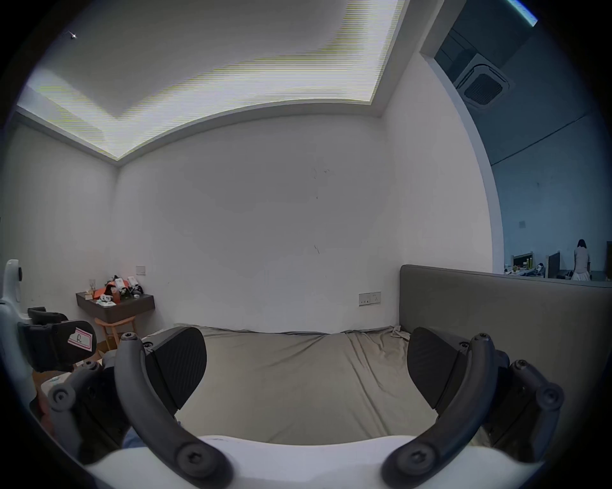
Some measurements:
Prompt: Are the camera and the point at (283, 231) separated by more than 9 ft?
Response: no

Prompt: Estimate depth: the point at (370, 193). (in feet)
Response: approximately 4.4 ft

Prompt: closer to camera: the point at (229, 379) or the point at (286, 263)?
Response: the point at (229, 379)

